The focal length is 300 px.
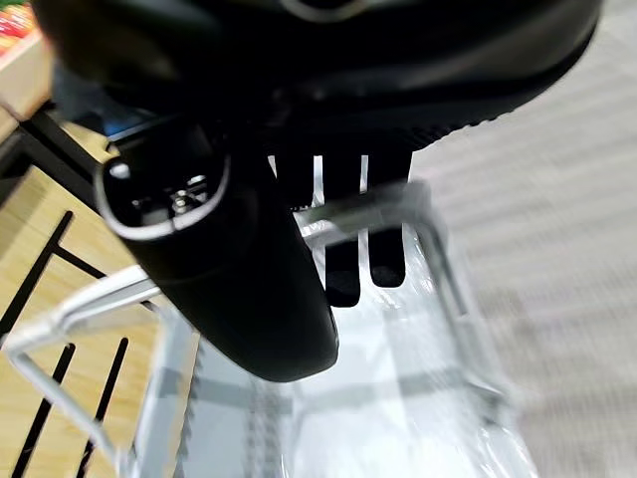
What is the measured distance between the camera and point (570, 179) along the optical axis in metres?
0.709

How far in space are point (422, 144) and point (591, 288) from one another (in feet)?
2.260

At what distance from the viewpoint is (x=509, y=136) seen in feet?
2.802

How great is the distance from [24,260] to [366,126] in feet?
1.980

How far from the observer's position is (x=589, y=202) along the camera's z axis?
659 mm

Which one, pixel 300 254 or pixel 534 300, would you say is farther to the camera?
pixel 534 300

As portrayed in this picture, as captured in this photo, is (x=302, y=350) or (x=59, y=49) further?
(x=302, y=350)

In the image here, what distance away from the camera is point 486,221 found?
732mm

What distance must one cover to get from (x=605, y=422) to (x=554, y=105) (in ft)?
2.719

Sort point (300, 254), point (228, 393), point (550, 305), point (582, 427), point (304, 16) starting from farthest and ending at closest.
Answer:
point (550, 305) > point (582, 427) > point (228, 393) > point (300, 254) > point (304, 16)

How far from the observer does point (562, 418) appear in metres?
0.473

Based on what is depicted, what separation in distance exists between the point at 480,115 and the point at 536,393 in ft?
2.022

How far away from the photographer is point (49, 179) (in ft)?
1.740

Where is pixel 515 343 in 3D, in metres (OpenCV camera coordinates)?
(0.370, 0.175, 0.559)

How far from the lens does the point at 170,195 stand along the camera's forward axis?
0.189ft

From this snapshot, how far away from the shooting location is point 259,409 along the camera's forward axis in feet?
1.218

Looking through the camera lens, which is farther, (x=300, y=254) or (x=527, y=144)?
(x=527, y=144)

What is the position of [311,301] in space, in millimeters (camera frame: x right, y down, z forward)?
(-2, 14, 79)

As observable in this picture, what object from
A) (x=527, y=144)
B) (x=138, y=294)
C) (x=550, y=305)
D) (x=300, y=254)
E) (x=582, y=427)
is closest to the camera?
(x=300, y=254)

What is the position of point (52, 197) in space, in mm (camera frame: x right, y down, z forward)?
(-464, -91, 527)

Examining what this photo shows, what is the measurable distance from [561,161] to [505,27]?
93.0 cm

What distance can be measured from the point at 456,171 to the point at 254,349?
0.917 metres

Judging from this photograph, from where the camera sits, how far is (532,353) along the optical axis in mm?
539
